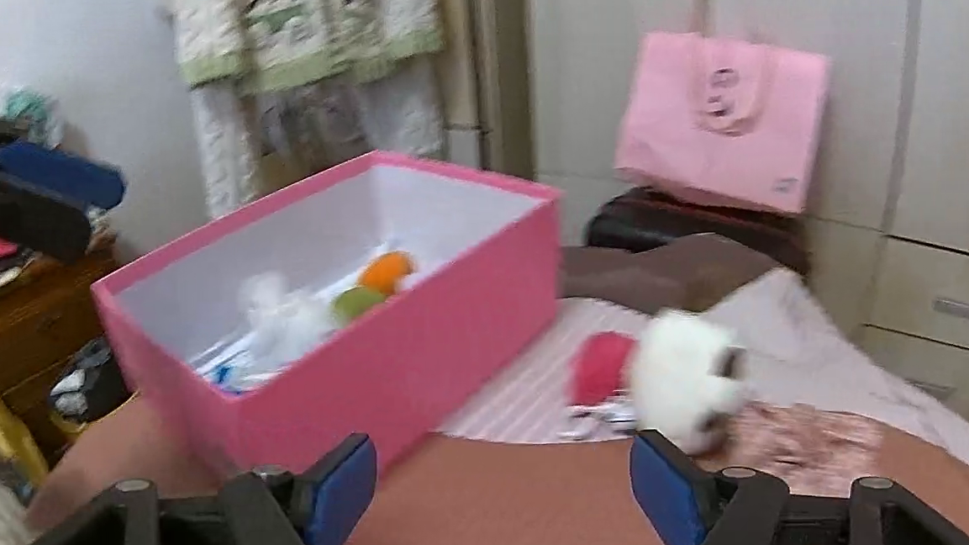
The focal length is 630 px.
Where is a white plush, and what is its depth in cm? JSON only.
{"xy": [676, 383], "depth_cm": 33.6}
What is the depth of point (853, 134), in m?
0.895
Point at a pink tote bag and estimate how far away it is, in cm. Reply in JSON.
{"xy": [724, 118], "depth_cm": 89.7}
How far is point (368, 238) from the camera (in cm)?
57.9
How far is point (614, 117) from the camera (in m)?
1.113
